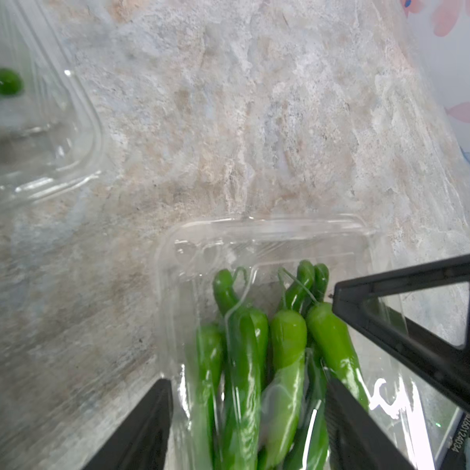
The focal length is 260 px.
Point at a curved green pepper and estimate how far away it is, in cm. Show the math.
Position in the image: (288, 324)
Edges: (269, 389), (302, 392)
Apparent size = sqrt((302 - 269)^2 + (392 - 389)^2) = 33 px
Physical size: about 1.7 cm
Depth = focal length * physical size / apparent size = 260 * 1.7 / 33 = 13.4 cm
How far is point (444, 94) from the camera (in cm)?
40.7
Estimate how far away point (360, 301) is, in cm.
12.3
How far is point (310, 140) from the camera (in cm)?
22.0
